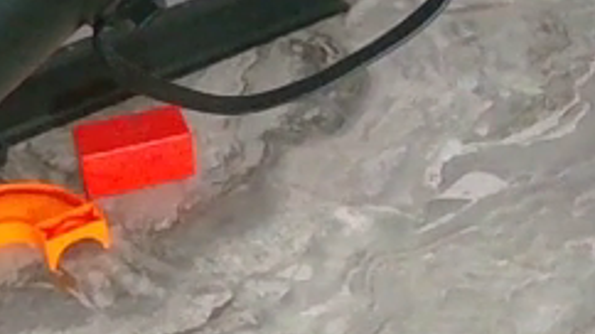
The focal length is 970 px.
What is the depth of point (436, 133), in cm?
53.6
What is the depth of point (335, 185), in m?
0.508
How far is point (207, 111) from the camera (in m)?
0.550
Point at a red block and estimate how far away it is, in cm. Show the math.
Position in the image: (133, 151)
Edges: (79, 164), (192, 140)
Size in the image = √((192 - 79)² + (164 - 140)²) = 116 px
Actual size ≈ 6.0 cm
Depth = focal length · actual size / size in the image = 970 · 6.0 / 116 = 50.2 cm
